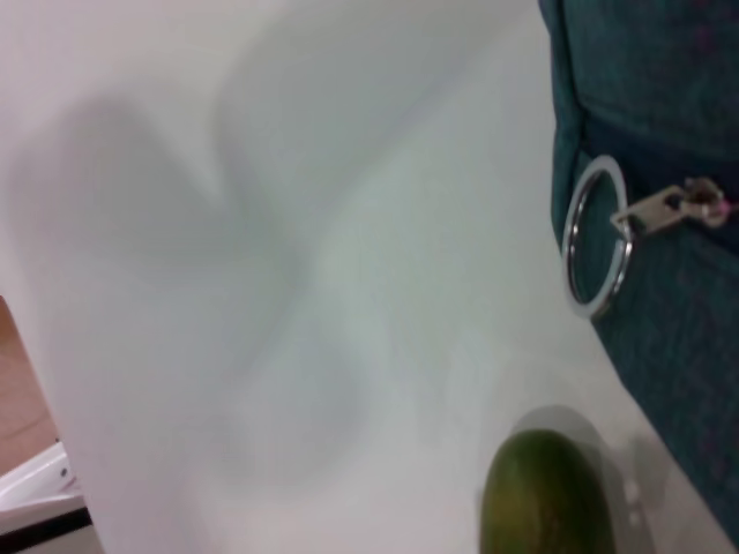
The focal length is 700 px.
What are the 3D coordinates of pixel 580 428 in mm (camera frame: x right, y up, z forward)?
(74, -55, 258)

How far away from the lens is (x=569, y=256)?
22.5 centimetres

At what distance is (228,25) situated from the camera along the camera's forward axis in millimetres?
288

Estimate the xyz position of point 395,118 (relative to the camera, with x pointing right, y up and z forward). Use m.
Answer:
(0.007, 0.062, 0.267)

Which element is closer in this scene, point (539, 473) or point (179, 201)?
point (539, 473)

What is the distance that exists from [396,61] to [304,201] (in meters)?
0.07

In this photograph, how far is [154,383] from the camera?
30.8cm

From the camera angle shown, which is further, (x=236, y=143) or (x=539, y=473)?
(x=236, y=143)

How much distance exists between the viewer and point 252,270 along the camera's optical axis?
292 millimetres

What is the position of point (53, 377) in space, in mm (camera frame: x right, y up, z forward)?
(-148, -45, 323)

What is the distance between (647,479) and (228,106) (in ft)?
0.71

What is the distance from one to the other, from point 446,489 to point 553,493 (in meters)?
0.06

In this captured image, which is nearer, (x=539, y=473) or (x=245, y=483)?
(x=539, y=473)

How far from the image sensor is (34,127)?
315 mm

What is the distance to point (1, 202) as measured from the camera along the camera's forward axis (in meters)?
0.32

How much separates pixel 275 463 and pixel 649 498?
146 mm

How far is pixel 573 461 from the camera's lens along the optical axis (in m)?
0.24

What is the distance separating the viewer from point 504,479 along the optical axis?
0.778 feet

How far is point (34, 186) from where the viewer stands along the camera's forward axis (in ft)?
1.04

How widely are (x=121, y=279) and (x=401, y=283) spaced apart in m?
0.13

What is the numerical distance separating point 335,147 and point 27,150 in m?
0.15
